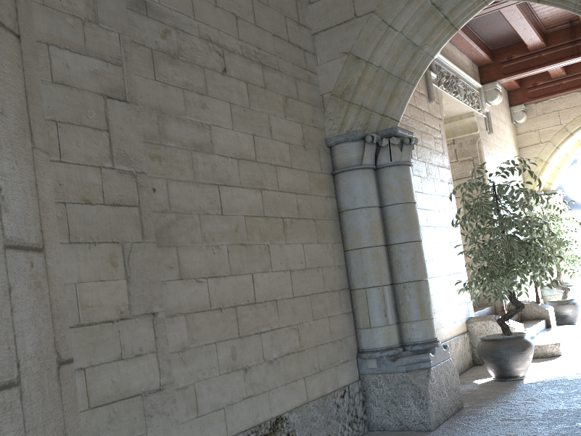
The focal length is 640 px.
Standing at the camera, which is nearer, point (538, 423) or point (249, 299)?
point (249, 299)

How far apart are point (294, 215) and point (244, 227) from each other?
476 mm

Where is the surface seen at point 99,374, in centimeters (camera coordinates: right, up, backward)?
(-64, -52, -212)

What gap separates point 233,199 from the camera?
9.71 ft

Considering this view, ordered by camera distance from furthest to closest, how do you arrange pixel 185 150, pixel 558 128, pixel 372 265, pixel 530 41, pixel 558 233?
pixel 558 128 → pixel 558 233 → pixel 530 41 → pixel 372 265 → pixel 185 150

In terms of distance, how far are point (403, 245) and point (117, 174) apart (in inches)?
76.5

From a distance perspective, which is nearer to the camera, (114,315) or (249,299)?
(114,315)

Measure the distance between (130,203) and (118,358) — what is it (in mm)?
573

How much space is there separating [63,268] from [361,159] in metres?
2.13

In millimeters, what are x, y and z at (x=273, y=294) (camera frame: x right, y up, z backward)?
(-81, -373, -3098)

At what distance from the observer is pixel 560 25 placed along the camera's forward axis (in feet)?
23.4

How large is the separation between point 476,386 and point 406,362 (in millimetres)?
1312

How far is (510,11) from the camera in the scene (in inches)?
240

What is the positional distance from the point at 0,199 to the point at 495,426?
2768 mm

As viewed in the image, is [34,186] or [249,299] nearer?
[34,186]

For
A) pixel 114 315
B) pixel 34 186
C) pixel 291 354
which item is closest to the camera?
pixel 34 186

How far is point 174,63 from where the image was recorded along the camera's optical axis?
2.77 meters

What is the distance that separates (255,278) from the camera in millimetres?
2990

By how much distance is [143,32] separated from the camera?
8.63 feet

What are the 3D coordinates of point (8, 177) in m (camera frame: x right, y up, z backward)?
(-0.79, 0.11, -1.80)

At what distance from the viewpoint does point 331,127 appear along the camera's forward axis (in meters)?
3.88

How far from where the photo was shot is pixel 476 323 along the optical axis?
18.2 ft

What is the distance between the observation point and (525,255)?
4773 millimetres
